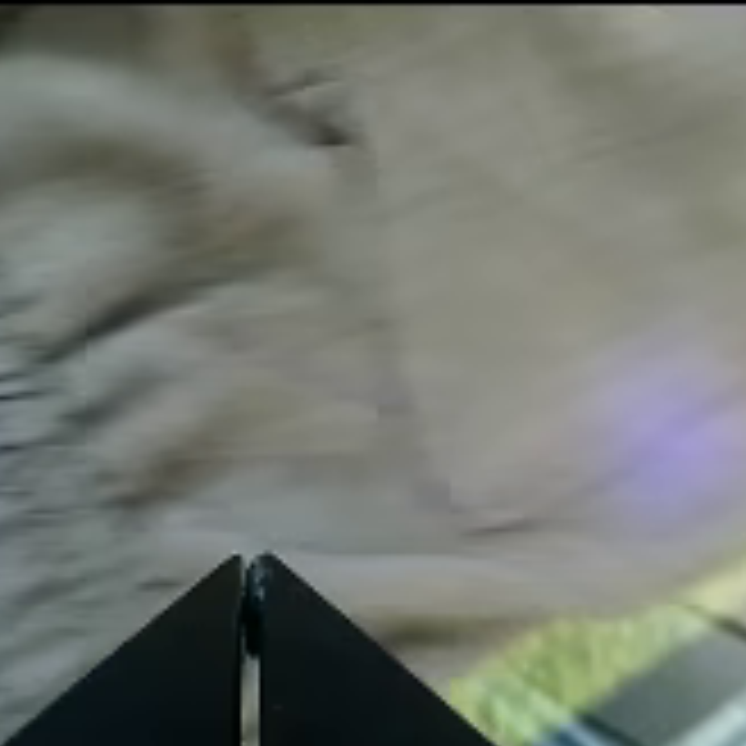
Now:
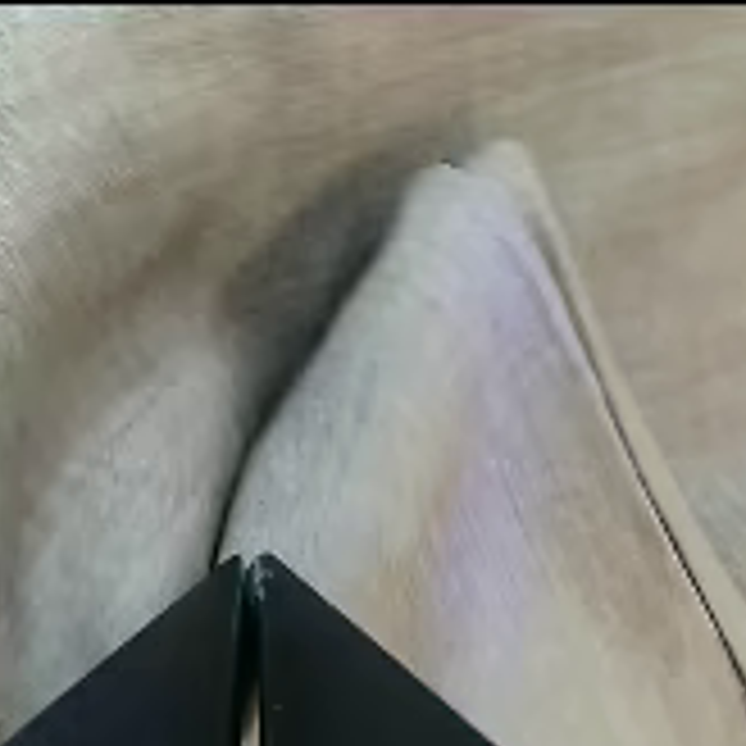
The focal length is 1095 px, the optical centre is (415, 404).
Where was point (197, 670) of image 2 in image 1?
on the gripper
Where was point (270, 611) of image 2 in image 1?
on the gripper
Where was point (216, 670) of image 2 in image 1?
on the gripper
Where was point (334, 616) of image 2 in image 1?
on the gripper
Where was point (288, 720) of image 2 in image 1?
on the gripper
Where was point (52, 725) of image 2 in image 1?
on the gripper
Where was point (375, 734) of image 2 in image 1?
on the gripper
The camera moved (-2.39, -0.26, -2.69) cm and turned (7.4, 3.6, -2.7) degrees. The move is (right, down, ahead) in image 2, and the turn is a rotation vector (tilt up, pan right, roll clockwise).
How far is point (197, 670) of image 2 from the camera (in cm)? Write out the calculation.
Match in image 1: it moves with the camera, so can't triangulate
Estimated depth ≈ 12.0 cm
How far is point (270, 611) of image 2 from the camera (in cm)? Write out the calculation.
Match in image 1: it moves with the camera, so can't triangulate
Estimated depth ≈ 13.8 cm
